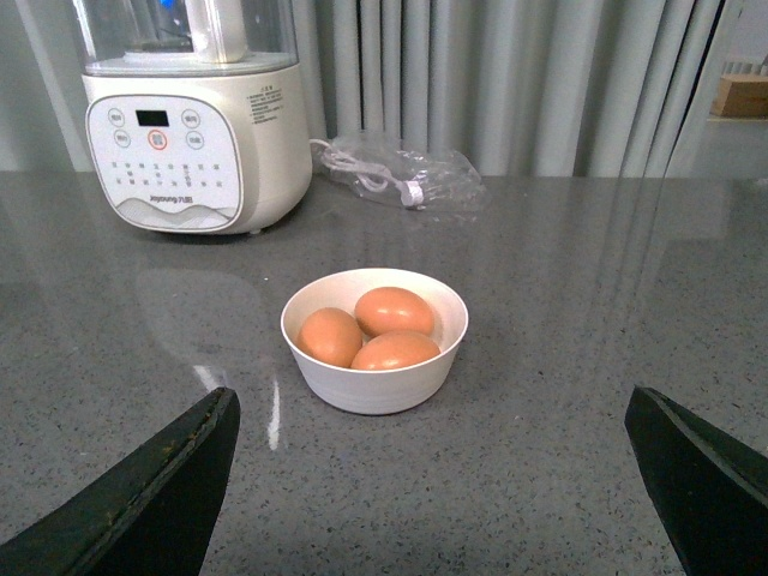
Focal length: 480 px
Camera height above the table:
0.211 meters.
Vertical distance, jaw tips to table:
0.141 meters.
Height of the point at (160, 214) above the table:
0.042 meters.
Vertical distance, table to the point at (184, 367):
0.000 meters.
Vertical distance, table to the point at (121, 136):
0.118 meters.
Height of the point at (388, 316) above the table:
0.035 meters.
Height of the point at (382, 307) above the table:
0.038 meters.
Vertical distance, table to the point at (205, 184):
0.074 meters.
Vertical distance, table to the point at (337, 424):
0.000 meters.
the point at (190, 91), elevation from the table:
0.157 meters.
